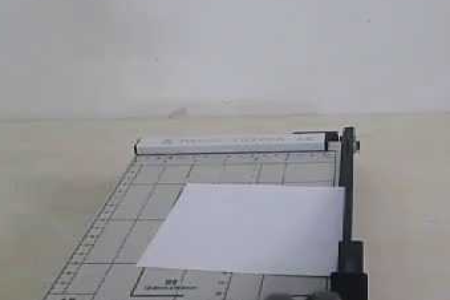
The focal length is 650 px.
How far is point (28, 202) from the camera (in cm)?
57.5
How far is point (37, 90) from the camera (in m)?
0.72
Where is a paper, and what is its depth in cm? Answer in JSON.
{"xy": [255, 228], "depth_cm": 44.8}
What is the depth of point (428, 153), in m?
0.61
